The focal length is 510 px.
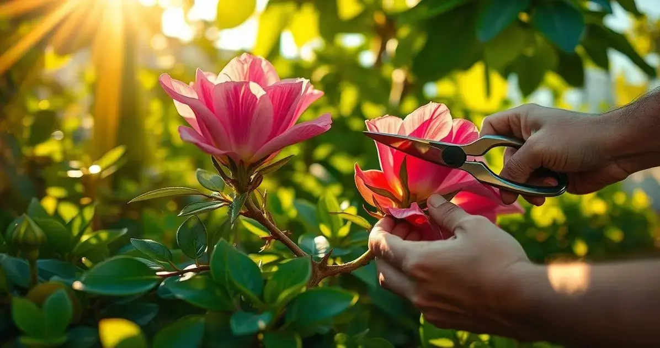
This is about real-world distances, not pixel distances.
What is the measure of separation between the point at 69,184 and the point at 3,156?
20cm

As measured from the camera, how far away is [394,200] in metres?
0.67

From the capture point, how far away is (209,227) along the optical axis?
1.06m

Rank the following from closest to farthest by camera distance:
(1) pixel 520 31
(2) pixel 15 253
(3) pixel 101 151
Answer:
(2) pixel 15 253 < (1) pixel 520 31 < (3) pixel 101 151

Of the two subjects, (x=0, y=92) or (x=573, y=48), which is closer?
(x=573, y=48)

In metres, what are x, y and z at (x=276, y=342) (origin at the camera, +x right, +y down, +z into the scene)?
(-0.05, 0.16, 0.49)

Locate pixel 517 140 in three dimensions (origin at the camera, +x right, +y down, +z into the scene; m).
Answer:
(0.31, -0.06, 0.84)

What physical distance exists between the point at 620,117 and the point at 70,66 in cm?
470

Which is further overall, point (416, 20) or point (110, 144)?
point (110, 144)

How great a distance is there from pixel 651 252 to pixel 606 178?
142 centimetres

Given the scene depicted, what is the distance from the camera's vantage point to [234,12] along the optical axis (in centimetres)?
121

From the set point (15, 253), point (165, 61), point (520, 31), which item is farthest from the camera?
point (165, 61)

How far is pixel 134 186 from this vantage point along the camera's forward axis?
138cm

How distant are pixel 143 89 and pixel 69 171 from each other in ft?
2.51

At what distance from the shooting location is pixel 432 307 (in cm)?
57

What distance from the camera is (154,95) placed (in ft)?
6.84

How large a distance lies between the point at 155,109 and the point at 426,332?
1.63 m

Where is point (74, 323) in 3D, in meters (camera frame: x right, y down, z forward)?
(-0.28, 0.17, 0.57)

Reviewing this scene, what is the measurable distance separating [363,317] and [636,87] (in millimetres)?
3527

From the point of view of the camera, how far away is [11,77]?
4.38 feet

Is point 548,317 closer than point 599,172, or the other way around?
point 548,317

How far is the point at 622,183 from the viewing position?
2854 millimetres

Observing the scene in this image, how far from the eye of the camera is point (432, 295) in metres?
0.56
